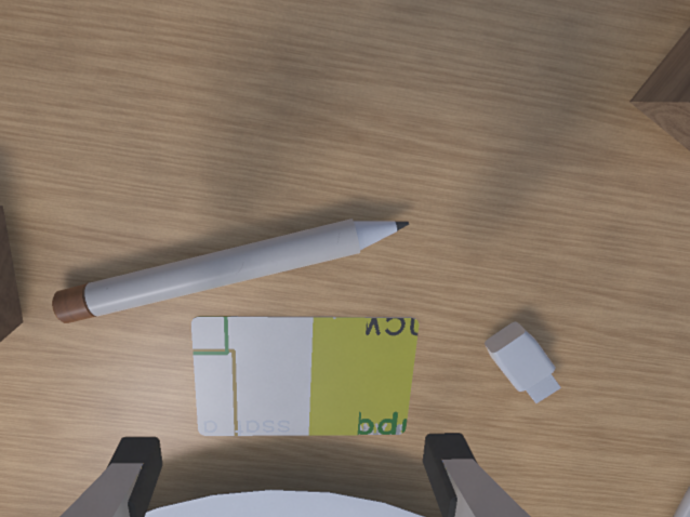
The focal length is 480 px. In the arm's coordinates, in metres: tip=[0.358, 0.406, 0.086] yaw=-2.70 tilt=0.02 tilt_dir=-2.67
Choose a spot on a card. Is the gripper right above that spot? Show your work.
Card: at (303, 374)
Spot straight below the gripper: (289, 344)
Error right in the image ~ 0.005 m
Error up in the image ~ -0.013 m
Image right, in the arm's axes = (cos(yaw), sin(yaw)) = (cos(-2.70), sin(-2.70)) = (-0.904, -0.427)
Image up, in the arm's axes = (-sin(yaw), cos(yaw)) = (0.427, -0.904)
Move = error right * image right + error up * image up = 0.005 * (-0.904, -0.427) + (-0.013) * (0.427, -0.904) = (-0.010, 0.010) m
New position = tip + move = (0.358, 0.406) + (-0.010, 0.010) = (0.348, 0.416) m
Distance to move = sqrt((-0.010)**2 + 0.010**2) = 0.014 m
Lined up (within 0.02 m)? 0.014 < 0.02, so yes
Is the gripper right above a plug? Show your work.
Plug: at (522, 361)
Spot straight below the gripper: (289, 344)
Error right in the image ~ 0.086 m
Error up in the image ~ -0.003 m
Image right, in the arm's axes = (cos(yaw), sin(yaw)) = (cos(-2.70), sin(-2.70)) = (-0.904, -0.427)
Image up, in the arm's axes = (-sin(yaw), cos(yaw)) = (0.427, -0.904)
Move = error right * image right + error up * image up = 0.086 * (-0.904, -0.427) + (-0.003) * (0.427, -0.904) = (-0.079, -0.034) m
New position = tip + move = (0.358, 0.406) + (-0.079, -0.034) = (0.279, 0.372) m
Distance to move = sqrt((-0.079)**2 + (-0.034)**2) = 0.086 m
Lined up (within 0.02 m)? 0.086 >= 0.02, so no
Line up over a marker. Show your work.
Marker: at (220, 268)
Spot straight below the gripper: (289, 344)
Error right in the image ~ -0.024 m
Error up in the image ~ 0.034 m
Image right, in the arm's axes = (cos(yaw), sin(yaw)) = (cos(-2.70), sin(-2.70)) = (-0.904, -0.427)
Image up, in the arm's axes = (-sin(yaw), cos(yaw)) = (0.427, -0.904)
Move = error right * image right + error up * image up = -0.024 * (-0.904, -0.427) + 0.034 * (0.427, -0.904) = (0.036, -0.020) m
New position = tip + move = (0.358, 0.406) + (0.036, -0.020) = (0.394, 0.386) m
Distance to move = sqrt(0.036**2 + (-0.020)**2) = 0.041 m
Lined up already (within 0.02 m)? 0.041 >= 0.02, so no
